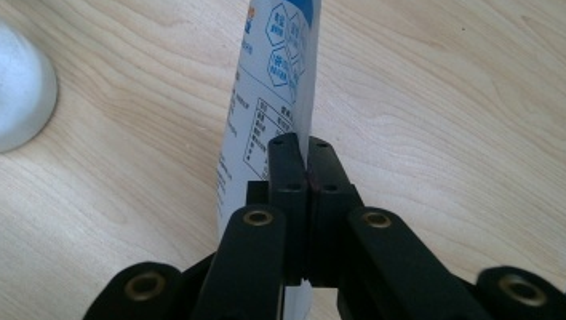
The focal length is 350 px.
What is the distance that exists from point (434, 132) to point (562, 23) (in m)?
0.14

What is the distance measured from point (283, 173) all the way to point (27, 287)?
0.663 feet

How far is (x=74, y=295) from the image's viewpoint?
204mm

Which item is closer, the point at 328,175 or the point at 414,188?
the point at 328,175

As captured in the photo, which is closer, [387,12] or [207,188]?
[207,188]

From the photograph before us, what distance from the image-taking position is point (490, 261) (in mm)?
245

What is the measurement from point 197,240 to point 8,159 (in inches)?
5.02

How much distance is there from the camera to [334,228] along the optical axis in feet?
0.27

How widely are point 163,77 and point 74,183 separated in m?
0.09

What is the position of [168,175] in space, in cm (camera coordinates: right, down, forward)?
(-7.3, 1.0, 22.0)

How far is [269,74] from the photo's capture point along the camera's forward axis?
0.415 feet

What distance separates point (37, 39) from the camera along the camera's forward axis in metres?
0.22

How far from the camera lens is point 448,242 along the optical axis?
0.24 m

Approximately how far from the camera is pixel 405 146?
24.6 cm

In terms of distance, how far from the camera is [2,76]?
16.2 cm

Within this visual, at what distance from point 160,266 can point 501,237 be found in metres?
0.26

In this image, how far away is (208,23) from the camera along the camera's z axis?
23.6cm

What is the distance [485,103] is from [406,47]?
0.232 feet

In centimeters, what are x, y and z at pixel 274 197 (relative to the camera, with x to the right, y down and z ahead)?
(-0.2, 0.9, 8.1)

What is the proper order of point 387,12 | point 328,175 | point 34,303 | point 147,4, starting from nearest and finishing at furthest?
point 328,175 → point 34,303 → point 147,4 → point 387,12

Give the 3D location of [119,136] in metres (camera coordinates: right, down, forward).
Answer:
(-0.105, -0.015, 0.218)

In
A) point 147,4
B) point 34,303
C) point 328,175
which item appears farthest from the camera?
point 147,4
